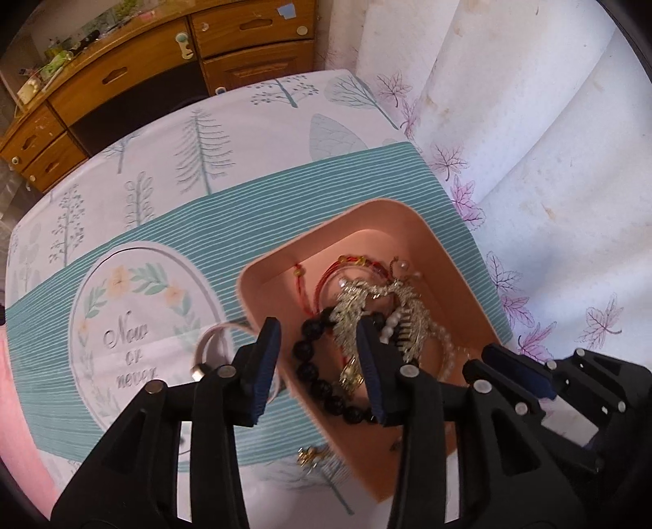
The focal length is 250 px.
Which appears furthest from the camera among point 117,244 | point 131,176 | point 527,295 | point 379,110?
point 527,295

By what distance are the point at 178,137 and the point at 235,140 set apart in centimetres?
7.7

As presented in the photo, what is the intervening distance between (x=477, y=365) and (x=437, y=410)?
0.079 meters

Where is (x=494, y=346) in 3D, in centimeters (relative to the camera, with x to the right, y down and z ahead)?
(10.7, 5.5, 11.8)

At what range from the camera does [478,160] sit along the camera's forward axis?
0.319 m

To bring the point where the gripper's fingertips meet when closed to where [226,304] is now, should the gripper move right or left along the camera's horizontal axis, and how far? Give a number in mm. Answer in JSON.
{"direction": "left", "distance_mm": 71}

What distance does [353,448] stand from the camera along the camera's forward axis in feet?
0.474

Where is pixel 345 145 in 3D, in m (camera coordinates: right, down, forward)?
(0.026, -0.113, 0.236)

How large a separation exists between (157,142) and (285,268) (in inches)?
9.00

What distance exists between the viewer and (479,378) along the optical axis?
107 millimetres

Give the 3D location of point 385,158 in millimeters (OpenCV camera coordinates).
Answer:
(67, -99, 234)

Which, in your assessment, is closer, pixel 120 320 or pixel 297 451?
pixel 297 451

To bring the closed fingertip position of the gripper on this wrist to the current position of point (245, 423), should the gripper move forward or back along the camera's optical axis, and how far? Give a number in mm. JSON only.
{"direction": "back", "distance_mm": 66}

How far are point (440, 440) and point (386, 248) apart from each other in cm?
16.4

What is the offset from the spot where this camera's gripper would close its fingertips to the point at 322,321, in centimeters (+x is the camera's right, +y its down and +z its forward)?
(0.2, 0.8, 3.2)

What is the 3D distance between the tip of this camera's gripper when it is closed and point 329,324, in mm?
33

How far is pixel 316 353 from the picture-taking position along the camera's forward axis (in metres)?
0.166

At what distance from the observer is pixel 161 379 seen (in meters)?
0.155

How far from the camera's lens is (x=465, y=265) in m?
0.200

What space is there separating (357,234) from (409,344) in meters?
0.095

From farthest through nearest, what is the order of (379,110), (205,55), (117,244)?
(205,55), (379,110), (117,244)

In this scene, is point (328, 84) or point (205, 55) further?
point (205, 55)

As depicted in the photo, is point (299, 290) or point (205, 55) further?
point (205, 55)

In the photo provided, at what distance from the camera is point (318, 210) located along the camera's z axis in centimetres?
20.9

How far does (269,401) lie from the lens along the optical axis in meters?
0.154

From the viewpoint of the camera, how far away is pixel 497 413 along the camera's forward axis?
51mm

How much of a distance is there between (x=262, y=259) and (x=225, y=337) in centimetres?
7.4
